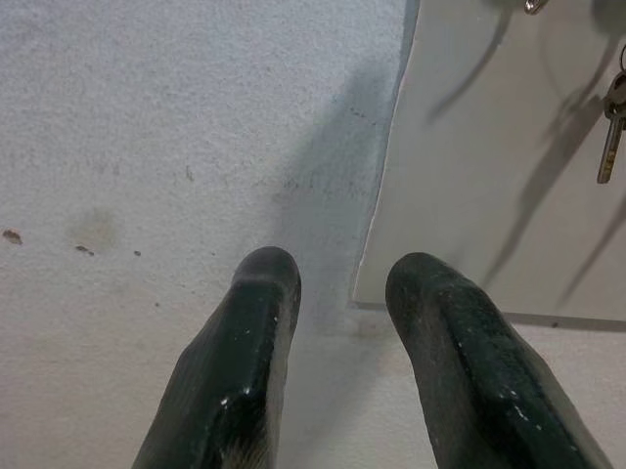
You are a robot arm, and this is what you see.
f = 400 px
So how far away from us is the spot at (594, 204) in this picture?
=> 21.6 cm
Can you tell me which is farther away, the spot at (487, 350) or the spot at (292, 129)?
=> the spot at (292, 129)
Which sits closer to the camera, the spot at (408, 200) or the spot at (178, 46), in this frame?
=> the spot at (178, 46)
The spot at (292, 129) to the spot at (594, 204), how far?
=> 16.8 cm
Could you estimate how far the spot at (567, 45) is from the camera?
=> 17.6 cm
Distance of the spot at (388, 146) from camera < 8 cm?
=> no
